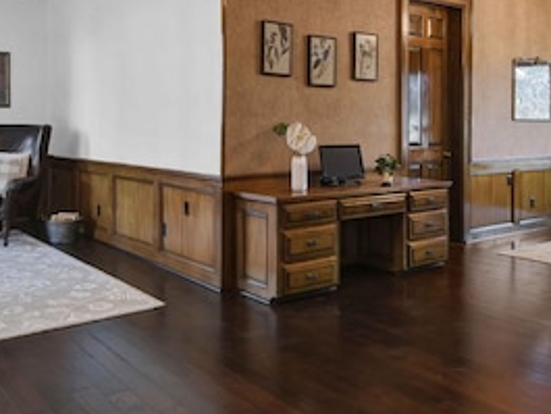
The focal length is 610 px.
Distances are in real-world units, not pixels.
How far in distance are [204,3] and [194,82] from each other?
2.03 feet

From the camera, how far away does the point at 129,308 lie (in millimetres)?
4109

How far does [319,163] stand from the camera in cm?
508

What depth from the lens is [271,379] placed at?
3040 millimetres

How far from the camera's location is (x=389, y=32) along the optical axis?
548cm

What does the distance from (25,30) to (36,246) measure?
9.71ft

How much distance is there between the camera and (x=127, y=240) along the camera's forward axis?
585 centimetres

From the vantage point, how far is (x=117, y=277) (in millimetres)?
4919

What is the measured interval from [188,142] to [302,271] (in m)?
1.41

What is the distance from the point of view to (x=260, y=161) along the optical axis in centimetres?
473

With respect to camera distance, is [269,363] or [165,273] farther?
[165,273]

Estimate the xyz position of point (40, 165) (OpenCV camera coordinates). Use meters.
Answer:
(-2.53, -0.47, 6.46)

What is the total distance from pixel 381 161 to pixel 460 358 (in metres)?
2.11

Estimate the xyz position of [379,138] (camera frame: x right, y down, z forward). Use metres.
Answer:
(0.94, -0.65, 5.55)

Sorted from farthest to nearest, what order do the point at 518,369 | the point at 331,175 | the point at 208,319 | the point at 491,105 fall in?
1. the point at 491,105
2. the point at 331,175
3. the point at 208,319
4. the point at 518,369

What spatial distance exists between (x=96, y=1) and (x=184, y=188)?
2618mm

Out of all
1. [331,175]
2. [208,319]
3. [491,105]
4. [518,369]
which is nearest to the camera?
[518,369]

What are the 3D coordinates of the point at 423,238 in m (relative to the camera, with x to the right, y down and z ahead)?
(1.20, 0.23, 5.11)

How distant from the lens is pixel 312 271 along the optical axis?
14.4 feet

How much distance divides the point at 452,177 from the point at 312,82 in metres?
2.23

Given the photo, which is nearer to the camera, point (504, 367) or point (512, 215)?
point (504, 367)

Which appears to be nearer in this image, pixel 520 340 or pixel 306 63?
pixel 520 340

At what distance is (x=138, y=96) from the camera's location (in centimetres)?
553
